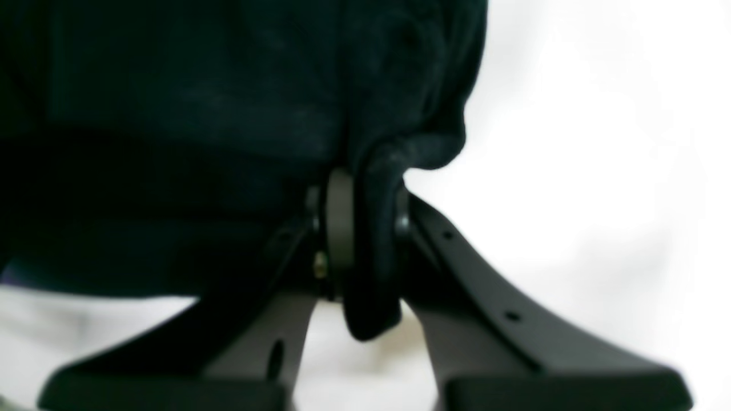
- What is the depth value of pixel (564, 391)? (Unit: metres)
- 0.038 metres.
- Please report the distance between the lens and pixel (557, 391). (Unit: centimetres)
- Maybe 3.8 centimetres.
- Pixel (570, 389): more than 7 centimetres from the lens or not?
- No.
